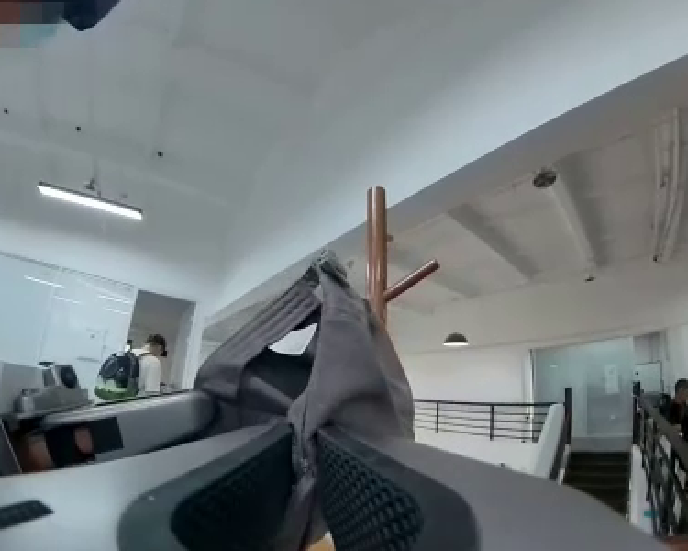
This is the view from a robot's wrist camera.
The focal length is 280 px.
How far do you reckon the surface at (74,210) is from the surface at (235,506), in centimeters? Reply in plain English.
That's roughly 465.5 cm.
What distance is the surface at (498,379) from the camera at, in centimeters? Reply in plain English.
514.0 cm, roughly.
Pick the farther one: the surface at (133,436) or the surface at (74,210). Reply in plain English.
The surface at (74,210) lies farther out.
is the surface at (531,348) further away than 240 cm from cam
yep
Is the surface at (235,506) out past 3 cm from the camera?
yep
